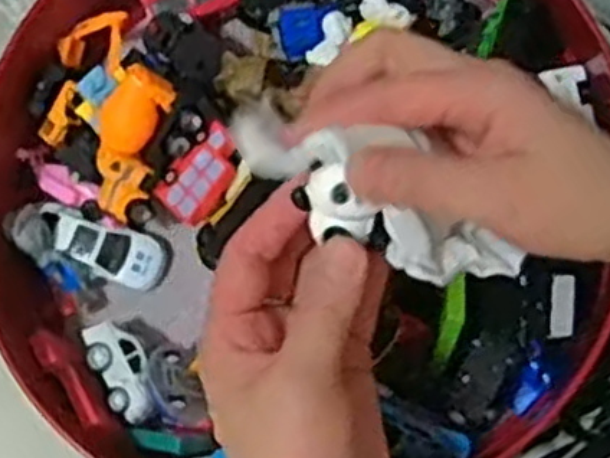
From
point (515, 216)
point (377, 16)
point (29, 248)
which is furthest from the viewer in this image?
point (29, 248)

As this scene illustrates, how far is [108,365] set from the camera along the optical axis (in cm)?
48.7

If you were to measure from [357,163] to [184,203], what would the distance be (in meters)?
0.157

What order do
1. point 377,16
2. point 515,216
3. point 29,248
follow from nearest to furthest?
point 515,216
point 377,16
point 29,248

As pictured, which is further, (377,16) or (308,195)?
(377,16)

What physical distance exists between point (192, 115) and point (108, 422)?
0.154 m

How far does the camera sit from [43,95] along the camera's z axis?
520 millimetres

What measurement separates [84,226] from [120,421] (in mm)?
104

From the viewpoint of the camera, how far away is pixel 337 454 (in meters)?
0.350

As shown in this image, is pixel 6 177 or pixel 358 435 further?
pixel 6 177

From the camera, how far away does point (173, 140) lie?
0.481 metres

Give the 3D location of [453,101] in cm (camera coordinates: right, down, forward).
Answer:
(5.5, -4.7, 35.6)

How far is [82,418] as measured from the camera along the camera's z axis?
1.550 ft

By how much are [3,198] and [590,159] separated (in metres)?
0.300

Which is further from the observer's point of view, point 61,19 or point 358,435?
point 61,19

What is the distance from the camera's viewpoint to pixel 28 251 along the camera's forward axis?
0.502 metres

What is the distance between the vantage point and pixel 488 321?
47.8 centimetres

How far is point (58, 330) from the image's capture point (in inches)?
20.05

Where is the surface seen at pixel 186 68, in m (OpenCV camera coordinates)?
(-0.064, -0.087, 0.525)

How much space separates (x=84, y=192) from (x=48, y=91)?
0.057 meters

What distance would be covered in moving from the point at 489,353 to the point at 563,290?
5.9 centimetres

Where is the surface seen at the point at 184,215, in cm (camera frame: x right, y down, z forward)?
(-5.9, -0.7, 47.8)

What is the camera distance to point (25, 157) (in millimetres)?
526
